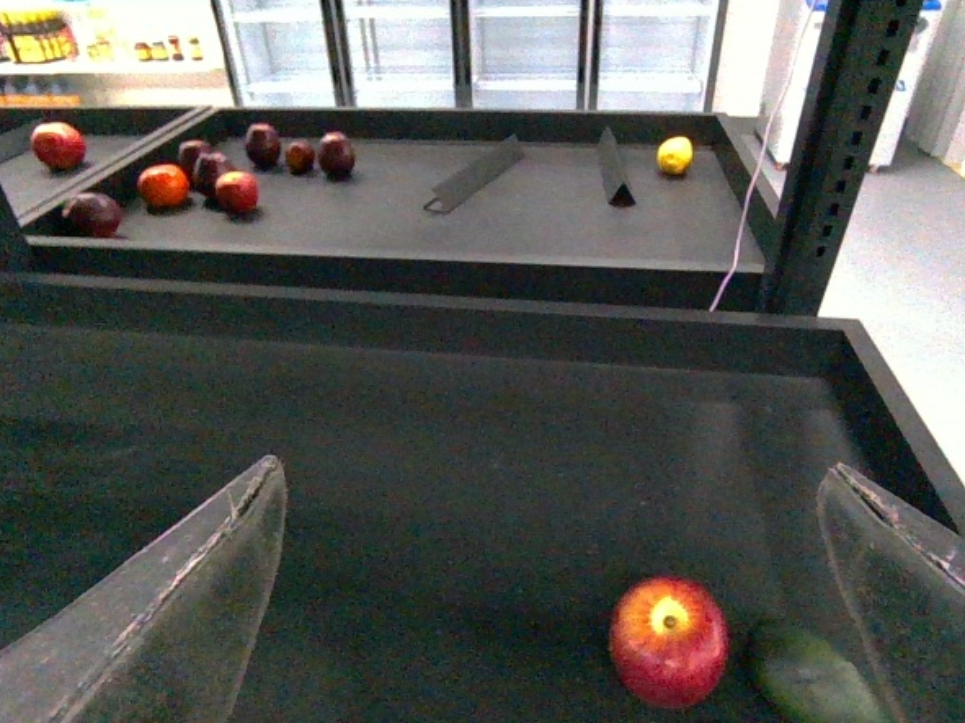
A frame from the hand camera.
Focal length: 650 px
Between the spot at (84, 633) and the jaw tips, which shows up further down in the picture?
the spot at (84, 633)

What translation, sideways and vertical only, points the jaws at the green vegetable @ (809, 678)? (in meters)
right 0.198 m; down 0.341 m

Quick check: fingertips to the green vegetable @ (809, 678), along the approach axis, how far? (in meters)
approx. 0.183 m

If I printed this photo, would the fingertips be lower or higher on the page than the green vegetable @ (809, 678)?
higher

